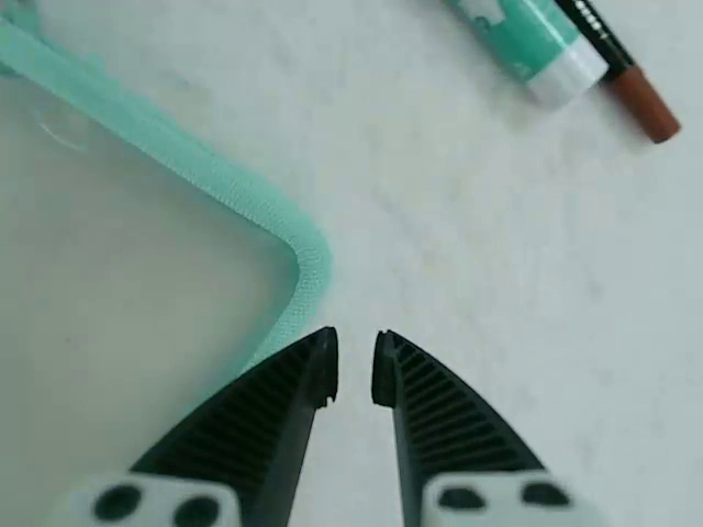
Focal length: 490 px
Relative to the camera, the green glue stick at (528, 40) sits at a depth of 145 mm.
The z-distance from the camera to point (54, 369) is 182 mm.
When point (119, 113) and point (457, 492) are compared by distance to the camera, the closer is point (457, 492).
The z-distance from the camera to the brown-tipped pencil at (626, 76) is 154 mm.
From the lens, point (491, 93) is about 165 mm away.
Along the camera's viewing axis, point (632, 355) is 180 mm out.
Depth-wise, of point (567, 380) and point (567, 47), the nearer is point (567, 47).
The real-world distance between point (567, 47) and the green glue stick at (528, 40) is approximately 11 mm.
